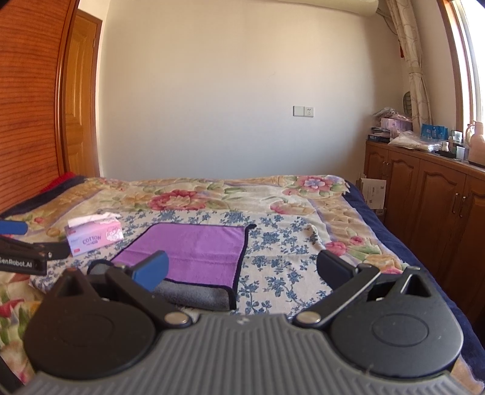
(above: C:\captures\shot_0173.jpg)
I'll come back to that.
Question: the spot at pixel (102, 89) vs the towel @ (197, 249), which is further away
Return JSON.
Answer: {"estimate": "spot at pixel (102, 89)"}

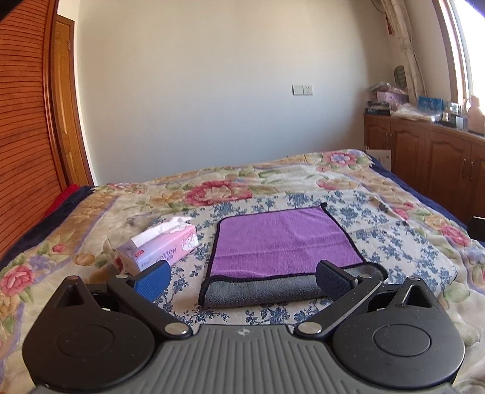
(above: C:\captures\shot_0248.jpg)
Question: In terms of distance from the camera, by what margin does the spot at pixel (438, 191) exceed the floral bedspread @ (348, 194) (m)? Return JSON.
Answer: {"estimate_m": 0.343}

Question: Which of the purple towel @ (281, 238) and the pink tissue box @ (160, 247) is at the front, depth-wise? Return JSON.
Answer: {"estimate": "pink tissue box"}

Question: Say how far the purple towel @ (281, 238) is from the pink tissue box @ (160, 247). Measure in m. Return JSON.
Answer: {"estimate_m": 0.252}

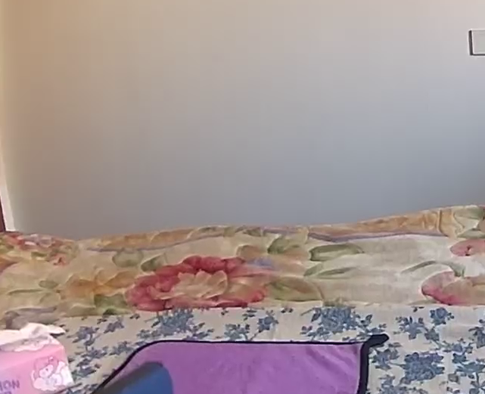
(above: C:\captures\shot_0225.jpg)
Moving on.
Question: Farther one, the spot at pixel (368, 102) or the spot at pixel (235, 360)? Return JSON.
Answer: {"estimate": "spot at pixel (368, 102)"}

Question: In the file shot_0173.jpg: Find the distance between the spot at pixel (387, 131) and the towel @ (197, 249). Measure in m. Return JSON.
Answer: {"estimate_m": 1.684}

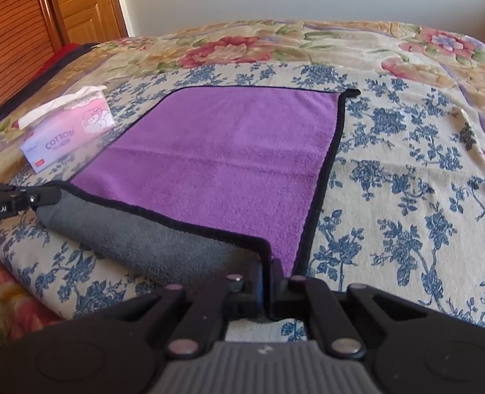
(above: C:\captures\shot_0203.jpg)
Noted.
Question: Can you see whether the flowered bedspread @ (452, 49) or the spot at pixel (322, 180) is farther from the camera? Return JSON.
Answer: {"estimate": "flowered bedspread @ (452, 49)"}

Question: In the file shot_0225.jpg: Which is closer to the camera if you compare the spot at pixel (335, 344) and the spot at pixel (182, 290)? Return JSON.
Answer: {"estimate": "spot at pixel (335, 344)"}

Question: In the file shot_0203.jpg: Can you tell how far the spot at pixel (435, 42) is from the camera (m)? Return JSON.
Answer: {"estimate_m": 0.564}

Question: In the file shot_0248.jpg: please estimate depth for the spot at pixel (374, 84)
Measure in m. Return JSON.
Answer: {"estimate_m": 1.606}

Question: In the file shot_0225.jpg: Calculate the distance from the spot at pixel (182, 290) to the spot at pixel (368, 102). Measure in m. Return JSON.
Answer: {"estimate_m": 1.128}

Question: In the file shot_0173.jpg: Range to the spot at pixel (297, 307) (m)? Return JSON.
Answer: {"estimate_m": 0.331}

